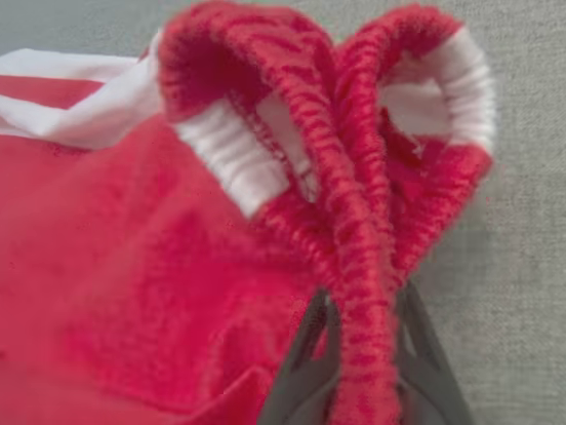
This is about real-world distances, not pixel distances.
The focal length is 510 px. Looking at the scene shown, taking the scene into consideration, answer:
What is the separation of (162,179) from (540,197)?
0.108 m

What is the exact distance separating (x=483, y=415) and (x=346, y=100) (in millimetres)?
70

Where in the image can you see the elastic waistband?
(355, 174)

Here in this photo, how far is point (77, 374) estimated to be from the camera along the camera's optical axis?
0.457 ft

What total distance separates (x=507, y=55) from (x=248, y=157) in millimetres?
99

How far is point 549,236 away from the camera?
11.4 centimetres

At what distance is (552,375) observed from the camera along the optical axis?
0.098 metres

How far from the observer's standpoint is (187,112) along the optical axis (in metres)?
0.104

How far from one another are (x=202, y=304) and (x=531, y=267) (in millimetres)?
83

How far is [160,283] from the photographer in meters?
0.139

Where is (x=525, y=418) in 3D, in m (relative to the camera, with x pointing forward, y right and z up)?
(0.096, 0.050, -0.042)

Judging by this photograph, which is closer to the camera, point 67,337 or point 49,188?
point 67,337

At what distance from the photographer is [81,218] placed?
16.8 cm

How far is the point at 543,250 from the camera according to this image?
113mm

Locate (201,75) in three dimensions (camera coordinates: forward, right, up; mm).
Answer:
(102, -15, 26)

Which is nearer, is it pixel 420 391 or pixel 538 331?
pixel 420 391

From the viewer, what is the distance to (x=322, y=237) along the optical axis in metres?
0.097

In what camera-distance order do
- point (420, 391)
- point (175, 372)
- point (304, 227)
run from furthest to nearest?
point (175, 372) > point (304, 227) > point (420, 391)
